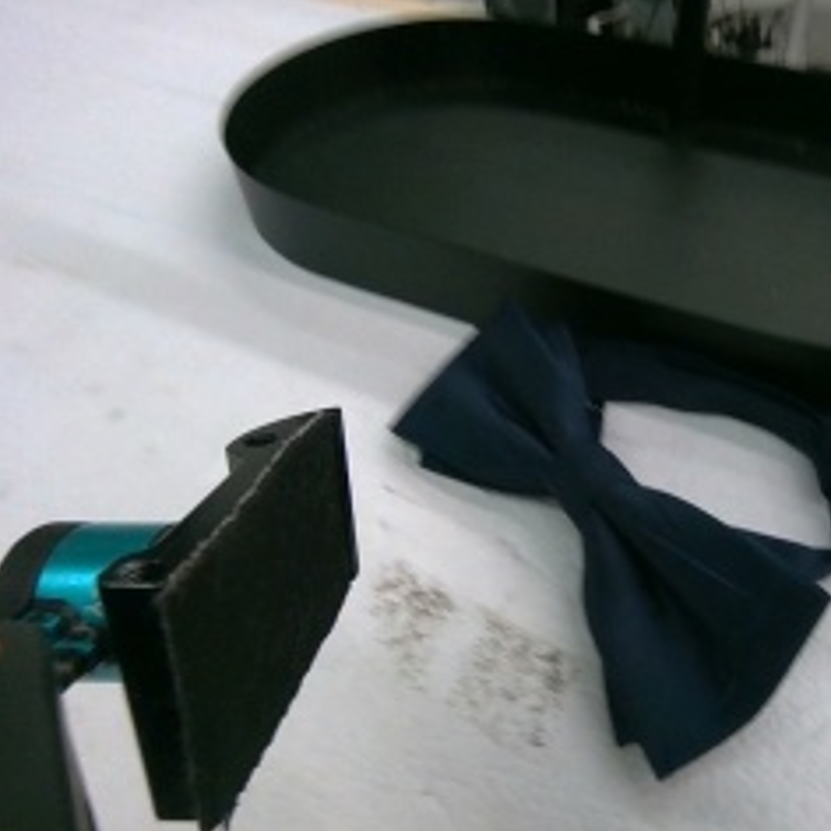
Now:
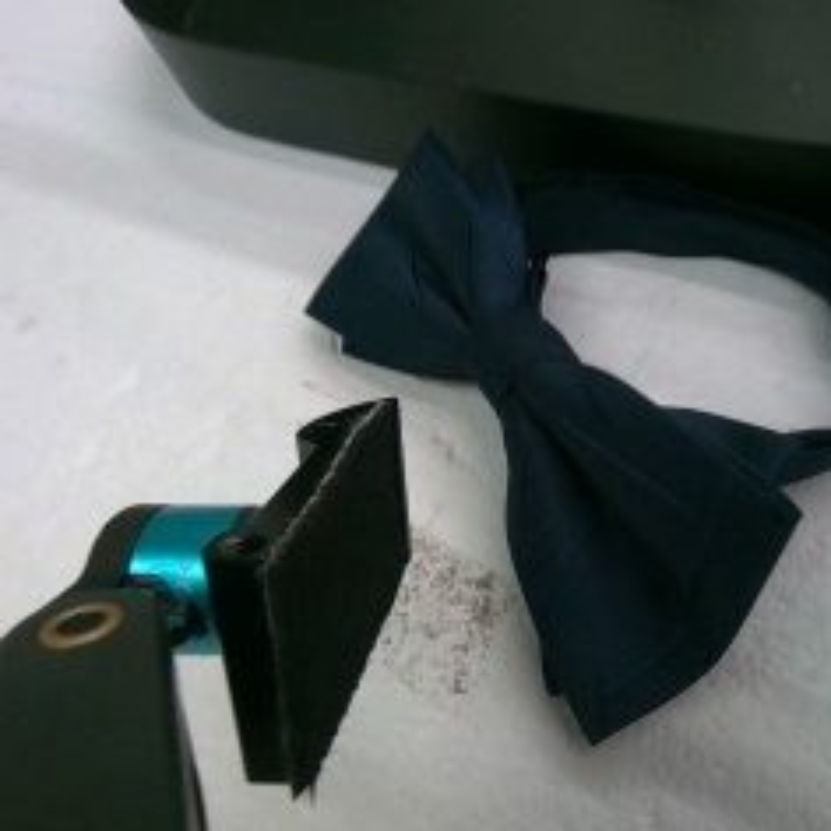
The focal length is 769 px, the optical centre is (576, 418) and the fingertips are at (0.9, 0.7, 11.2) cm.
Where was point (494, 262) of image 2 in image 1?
[572, 404]
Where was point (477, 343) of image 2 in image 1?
[560, 467]
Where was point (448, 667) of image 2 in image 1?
[527, 724]
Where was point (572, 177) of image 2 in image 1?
[617, 344]
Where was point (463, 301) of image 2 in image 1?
[546, 433]
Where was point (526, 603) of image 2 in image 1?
[602, 673]
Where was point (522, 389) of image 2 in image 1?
[604, 505]
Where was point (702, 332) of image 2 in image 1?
[714, 472]
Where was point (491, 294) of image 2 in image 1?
[571, 429]
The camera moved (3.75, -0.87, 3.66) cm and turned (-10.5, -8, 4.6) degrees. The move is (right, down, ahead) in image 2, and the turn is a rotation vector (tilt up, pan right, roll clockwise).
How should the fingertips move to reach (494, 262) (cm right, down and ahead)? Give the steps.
In image 1: (572, 404)
Lens distortion: small
Corrected for the turn = (572, 404) rotated by (10.5, 8, -4.6) degrees = (674, 256)
Disparity in x = 674 - 494 = 180 px
Pixels from centre = 674 - 576 = 98 px
Depth = (focal length × move right - pixels from centre × move ahead) / disparity = (769 × 3.75 - 98 × 3.66) / 180 = (2883.75 - 358.68) / 180 = 2525.07 / 180 = 14.0 cm
Right of the camera = (x - centre x) × depth / focal length = (494 - 576) × 14.0 / 769 = -1.5 cm
Down from the camera = (y - centre y) × depth / focal length = (262 - 418) × 14.0 / 769 = -2.8 cm
Offset = (right, down, depth) - fingertips = (-1.5, -2.8, 14.0) - (0.9, 0.7, 11.2) = (-2.4, -3.5, 2.8) cm
If I closed now, would that point be between the fingertips? no
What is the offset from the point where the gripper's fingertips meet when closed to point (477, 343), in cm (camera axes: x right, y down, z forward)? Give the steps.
In image 1: (560, 467)
Lens distortion: small
Corrected for the turn = (560, 467) rotated by (10.5, 8, -4.6) degrees = (667, 322)
Disparity in x = 667 - 477 = 190 px
Pixels from centre = 667 - 576 = 91 px
Depth = (focal length × move right - pixels from centre × move ahead) / disparity = (769 × 3.75 - 91 × 3.66) / 190 = (2883.75 - 333.06) / 190 = 2550.69 / 190 = 13.4 cm
Right of the camera = (x - centre x) × depth / focal length = (477 - 576) × 13.4 / 769 = -1.7 cm
Down from the camera = (y - centre y) × depth / focal length = (343 - 418) × 13.4 / 769 = -1.3 cm
Offset = (right, down, depth) - fingertips = (-1.7, -1.3, 13.4) - (0.9, 0.7, 11.2) = (-2.6, -2.0, 2.2) cm
If I closed now, would that point be between the fingertips? no
